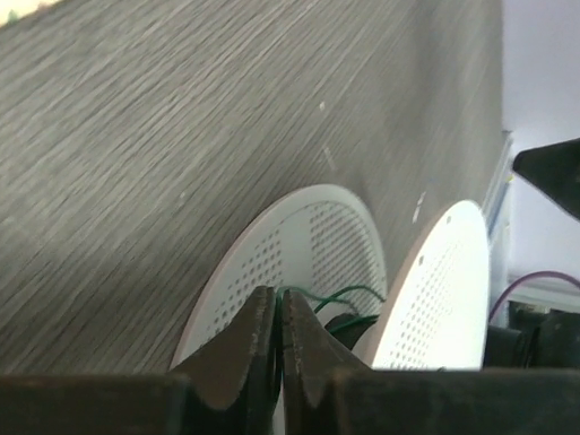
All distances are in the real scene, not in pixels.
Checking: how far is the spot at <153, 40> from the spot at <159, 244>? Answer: Estimated: 59 millimeters.
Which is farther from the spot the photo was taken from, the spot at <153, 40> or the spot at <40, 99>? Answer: The spot at <153, 40> is the farther one.
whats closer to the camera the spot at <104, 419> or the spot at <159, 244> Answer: Looks like the spot at <104, 419>.
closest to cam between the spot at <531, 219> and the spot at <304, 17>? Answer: It's the spot at <304, 17>.
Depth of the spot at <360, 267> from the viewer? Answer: The spot at <360, 267> sits about 285 millimeters away.
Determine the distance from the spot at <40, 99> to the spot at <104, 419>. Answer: ~101 millimeters
